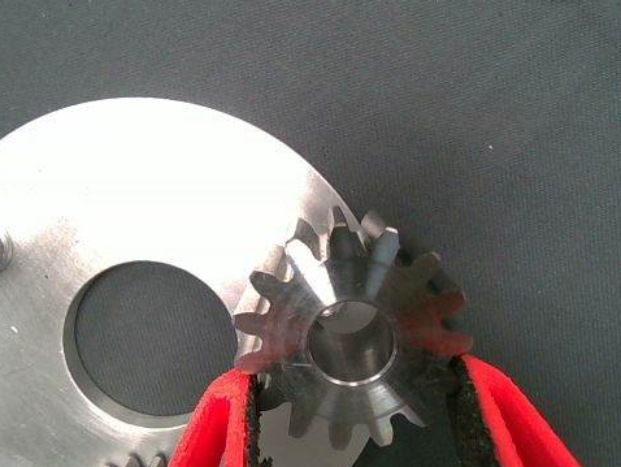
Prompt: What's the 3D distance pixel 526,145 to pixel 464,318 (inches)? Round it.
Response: Approx. 2 in.

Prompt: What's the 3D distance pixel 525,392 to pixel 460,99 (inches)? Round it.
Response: Approx. 3 in.

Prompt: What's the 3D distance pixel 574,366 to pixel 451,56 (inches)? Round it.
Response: Approx. 4 in.

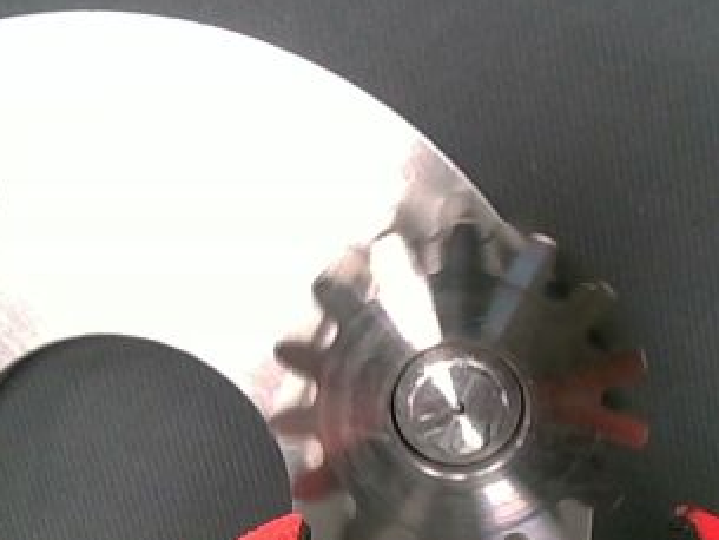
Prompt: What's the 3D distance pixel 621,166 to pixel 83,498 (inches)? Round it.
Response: Approx. 4 in.

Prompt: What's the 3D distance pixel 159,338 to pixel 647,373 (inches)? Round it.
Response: Approx. 3 in.

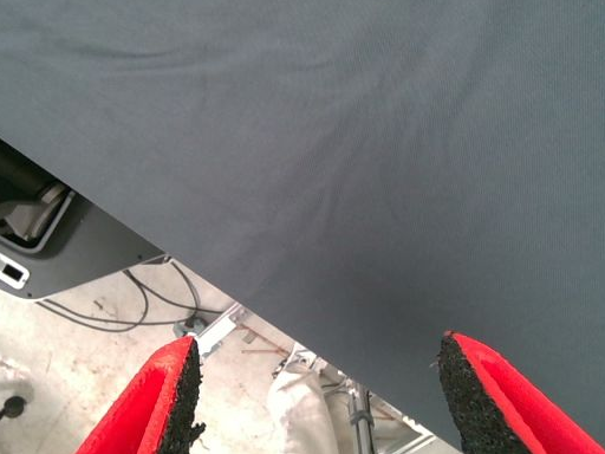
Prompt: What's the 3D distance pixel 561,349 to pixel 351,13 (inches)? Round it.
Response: Approx. 9 in.

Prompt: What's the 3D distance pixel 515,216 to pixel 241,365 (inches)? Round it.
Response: Approx. 51 in.

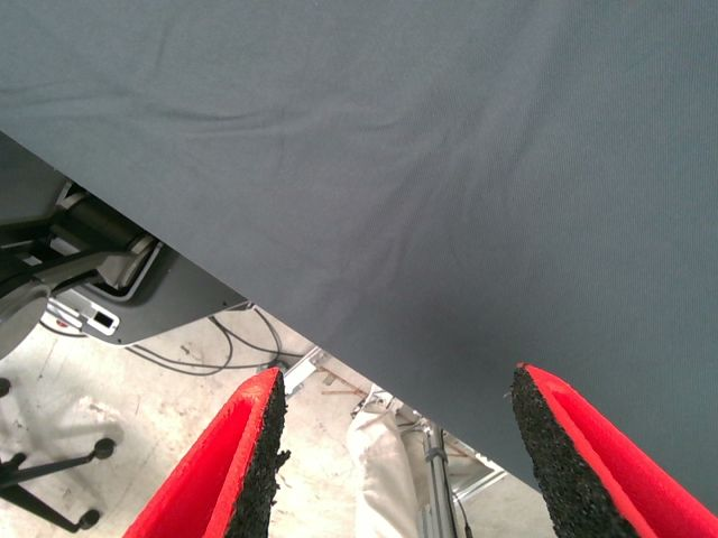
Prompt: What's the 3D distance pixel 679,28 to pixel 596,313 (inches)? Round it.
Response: Approx. 6 in.

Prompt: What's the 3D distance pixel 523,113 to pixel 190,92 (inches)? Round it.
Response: Approx. 7 in.

